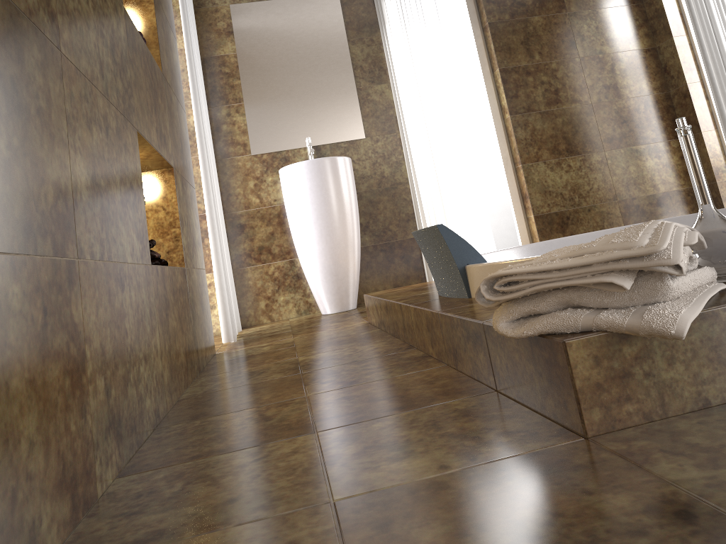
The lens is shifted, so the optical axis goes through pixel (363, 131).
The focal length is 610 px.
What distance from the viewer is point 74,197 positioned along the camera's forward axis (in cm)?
101

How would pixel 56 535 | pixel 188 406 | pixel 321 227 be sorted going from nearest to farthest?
pixel 56 535 < pixel 188 406 < pixel 321 227

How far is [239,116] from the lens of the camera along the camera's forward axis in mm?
4081

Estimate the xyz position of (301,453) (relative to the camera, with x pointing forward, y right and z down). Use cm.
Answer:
(95, -10, 50)

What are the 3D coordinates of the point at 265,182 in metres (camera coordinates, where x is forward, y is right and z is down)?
(4.00, -0.64, 0.33)

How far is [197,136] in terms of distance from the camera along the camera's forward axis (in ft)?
9.69

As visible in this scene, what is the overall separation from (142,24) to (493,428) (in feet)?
6.29

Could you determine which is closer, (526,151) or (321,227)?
(321,227)

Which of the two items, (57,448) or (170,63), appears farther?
(170,63)

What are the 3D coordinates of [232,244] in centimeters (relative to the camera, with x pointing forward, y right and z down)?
(389, -83, 72)

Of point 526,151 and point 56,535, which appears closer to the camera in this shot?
point 56,535

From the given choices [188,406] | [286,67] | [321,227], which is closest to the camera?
[188,406]

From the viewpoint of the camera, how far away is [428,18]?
4417 millimetres

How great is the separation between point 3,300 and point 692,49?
15.5 feet

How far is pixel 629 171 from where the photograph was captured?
4.36 meters

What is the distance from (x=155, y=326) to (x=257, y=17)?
3037 mm

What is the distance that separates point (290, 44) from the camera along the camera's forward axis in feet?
13.9

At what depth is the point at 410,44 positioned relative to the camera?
4.35m

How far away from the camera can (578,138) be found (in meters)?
4.37

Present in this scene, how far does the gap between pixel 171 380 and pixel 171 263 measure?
579mm

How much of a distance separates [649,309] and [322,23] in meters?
3.69

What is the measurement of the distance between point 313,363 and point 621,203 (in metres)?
3.14

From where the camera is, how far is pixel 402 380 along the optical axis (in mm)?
1366
